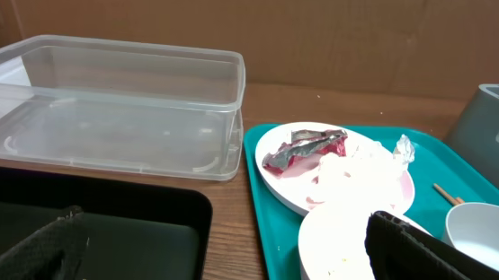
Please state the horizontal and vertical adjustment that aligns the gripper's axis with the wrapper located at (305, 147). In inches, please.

Move 3.6 in right and 4.4 in down.

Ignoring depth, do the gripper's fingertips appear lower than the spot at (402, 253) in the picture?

No.

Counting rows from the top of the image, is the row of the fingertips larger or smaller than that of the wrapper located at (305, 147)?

The row number is larger for the fingertips.

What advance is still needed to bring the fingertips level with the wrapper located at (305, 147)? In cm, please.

It's 22.7 cm.

